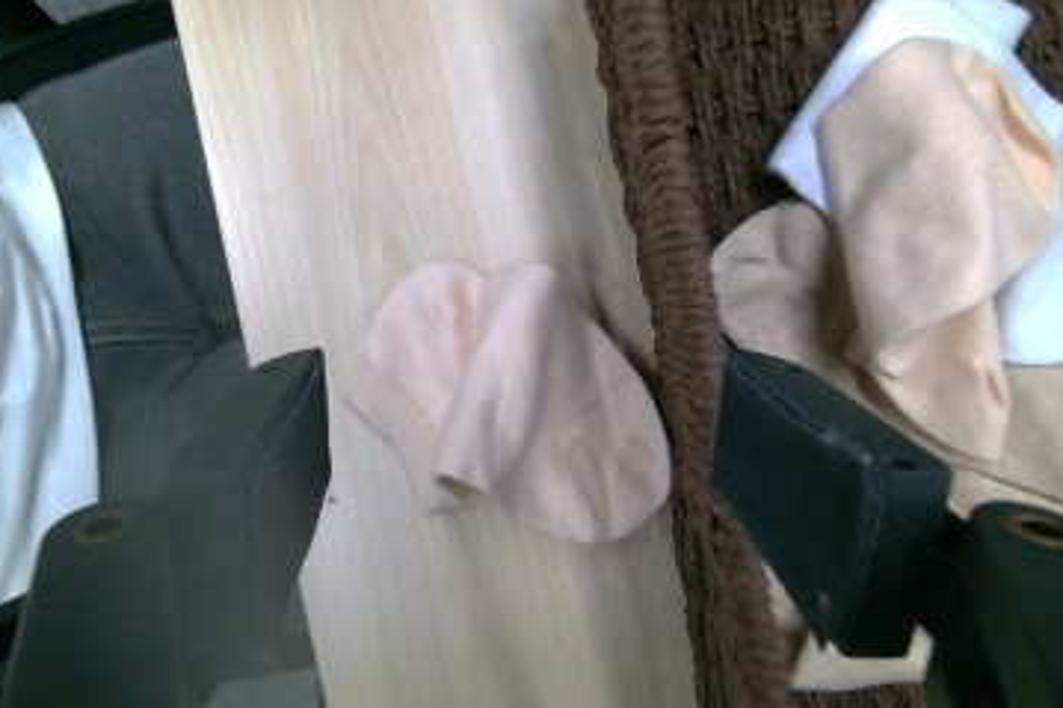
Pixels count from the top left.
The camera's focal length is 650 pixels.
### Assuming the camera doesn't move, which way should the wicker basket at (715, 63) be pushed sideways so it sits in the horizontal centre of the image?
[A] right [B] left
[B] left

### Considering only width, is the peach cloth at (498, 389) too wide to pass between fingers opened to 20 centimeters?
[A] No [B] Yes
[A] No

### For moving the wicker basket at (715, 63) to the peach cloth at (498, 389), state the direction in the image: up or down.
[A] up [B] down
[B] down

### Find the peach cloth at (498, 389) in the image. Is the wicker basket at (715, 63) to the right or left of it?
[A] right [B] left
[A] right

